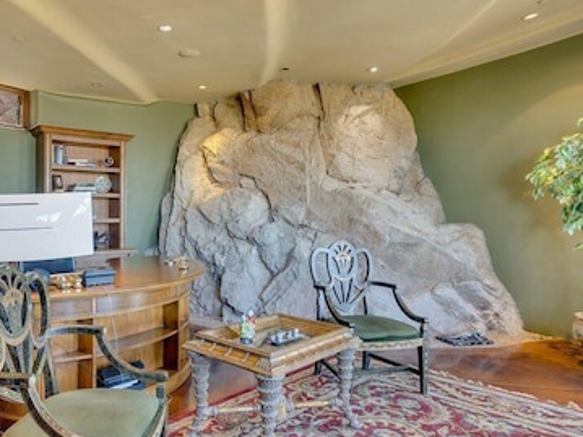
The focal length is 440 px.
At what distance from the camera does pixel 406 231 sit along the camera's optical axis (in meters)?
4.91

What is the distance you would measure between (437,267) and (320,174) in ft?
5.12

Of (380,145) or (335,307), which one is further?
(380,145)

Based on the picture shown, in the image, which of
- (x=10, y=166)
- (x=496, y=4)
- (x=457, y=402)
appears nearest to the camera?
(x=457, y=402)

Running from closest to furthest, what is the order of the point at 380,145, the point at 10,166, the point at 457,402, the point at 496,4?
the point at 457,402, the point at 496,4, the point at 10,166, the point at 380,145

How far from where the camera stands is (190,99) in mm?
5667

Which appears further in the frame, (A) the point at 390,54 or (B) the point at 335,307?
(A) the point at 390,54

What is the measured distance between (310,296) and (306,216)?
0.92 meters

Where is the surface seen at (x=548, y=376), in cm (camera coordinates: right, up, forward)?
(185, -118, 379)

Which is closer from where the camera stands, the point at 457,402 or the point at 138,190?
the point at 457,402

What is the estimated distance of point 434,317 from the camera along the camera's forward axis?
483cm

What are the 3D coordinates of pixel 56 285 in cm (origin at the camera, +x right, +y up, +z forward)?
(-135, -38, 233)

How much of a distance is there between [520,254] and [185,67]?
3887 millimetres

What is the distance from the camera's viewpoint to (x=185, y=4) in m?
2.98

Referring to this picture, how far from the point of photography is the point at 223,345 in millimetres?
2270

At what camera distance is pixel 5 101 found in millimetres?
4484

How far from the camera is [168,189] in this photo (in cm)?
575

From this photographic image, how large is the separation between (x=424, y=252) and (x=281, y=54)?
246cm

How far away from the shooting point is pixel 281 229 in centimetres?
517

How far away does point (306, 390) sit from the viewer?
304cm

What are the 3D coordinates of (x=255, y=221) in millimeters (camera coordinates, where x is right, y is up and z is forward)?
(-461, -34, 5219)

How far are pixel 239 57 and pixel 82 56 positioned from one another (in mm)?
1429

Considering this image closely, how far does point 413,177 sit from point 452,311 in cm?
167
